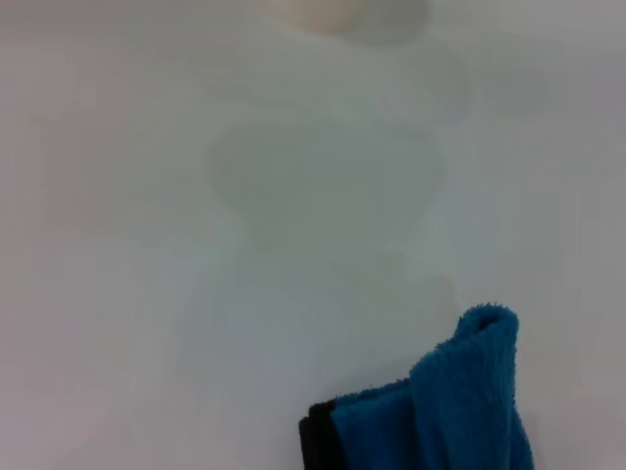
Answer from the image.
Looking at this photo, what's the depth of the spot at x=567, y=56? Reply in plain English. In this image, the depth of the spot at x=567, y=56 is roughly 30.9 cm.
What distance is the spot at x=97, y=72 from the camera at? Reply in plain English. The distance between the camera and the spot at x=97, y=72 comes out to 26.9 cm.
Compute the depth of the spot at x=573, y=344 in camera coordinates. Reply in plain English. The spot at x=573, y=344 has a depth from the camera of 23.5 cm.
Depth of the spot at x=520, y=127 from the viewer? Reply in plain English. Relative to the camera, the spot at x=520, y=127 sits at a depth of 28.1 cm.
